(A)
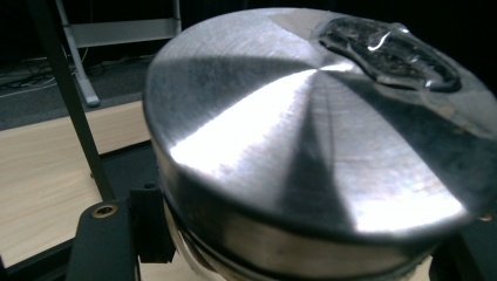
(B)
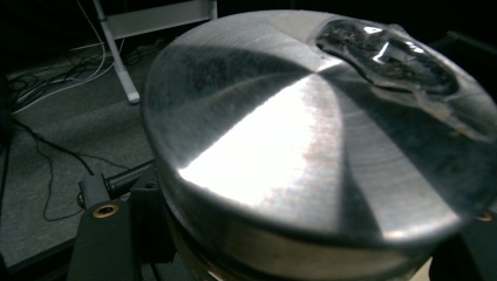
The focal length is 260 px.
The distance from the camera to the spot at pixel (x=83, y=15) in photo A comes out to 1.8 m.
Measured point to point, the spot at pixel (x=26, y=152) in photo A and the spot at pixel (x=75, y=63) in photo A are 1.9 m apart.
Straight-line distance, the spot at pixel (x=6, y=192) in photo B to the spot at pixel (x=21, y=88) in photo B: 0.9 m.
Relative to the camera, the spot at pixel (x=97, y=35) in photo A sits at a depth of 1.9 m.
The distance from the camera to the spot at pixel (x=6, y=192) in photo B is 1.3 m.
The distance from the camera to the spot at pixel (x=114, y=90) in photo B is 1.9 m.
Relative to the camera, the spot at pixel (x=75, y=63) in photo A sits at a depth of 1.9 m.
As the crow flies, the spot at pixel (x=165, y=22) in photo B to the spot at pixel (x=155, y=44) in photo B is 0.3 m.
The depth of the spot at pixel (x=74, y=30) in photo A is 1.8 m.
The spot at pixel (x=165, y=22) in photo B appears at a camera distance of 2.0 m.
